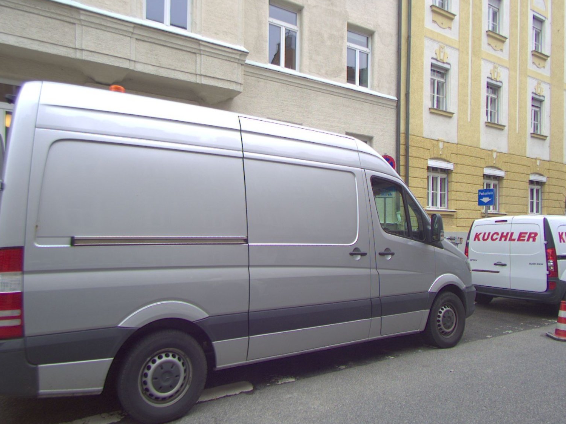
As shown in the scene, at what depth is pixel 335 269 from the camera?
12.7ft

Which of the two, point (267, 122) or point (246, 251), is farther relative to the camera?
point (267, 122)

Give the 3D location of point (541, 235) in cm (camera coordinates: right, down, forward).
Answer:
(450, 41, 676)

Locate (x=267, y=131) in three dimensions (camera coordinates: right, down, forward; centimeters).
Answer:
(-16, -77, 367)

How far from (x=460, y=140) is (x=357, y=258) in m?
13.8

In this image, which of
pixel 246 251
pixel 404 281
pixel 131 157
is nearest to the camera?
pixel 131 157

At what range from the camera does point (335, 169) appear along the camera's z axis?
4085 millimetres

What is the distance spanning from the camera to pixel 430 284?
4712 millimetres

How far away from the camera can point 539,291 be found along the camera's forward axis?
662cm

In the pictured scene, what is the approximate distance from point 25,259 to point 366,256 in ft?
10.3

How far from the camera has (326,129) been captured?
4.16 metres

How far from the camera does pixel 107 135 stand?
2.78 m

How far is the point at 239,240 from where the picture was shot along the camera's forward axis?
128 inches

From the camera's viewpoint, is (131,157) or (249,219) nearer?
(131,157)

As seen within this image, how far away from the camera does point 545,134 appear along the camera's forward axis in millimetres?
19488

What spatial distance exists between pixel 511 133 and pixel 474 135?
9.45ft

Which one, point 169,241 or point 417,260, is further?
point 417,260

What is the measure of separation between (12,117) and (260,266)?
2.17 meters

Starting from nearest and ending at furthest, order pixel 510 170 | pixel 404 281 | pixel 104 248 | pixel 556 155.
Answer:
pixel 104 248 < pixel 404 281 < pixel 510 170 < pixel 556 155

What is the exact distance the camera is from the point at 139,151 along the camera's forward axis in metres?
2.91

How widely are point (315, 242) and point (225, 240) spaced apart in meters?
0.98

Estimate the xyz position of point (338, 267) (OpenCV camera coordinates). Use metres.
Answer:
(0.56, 0.56, 3.87)

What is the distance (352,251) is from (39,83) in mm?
3106
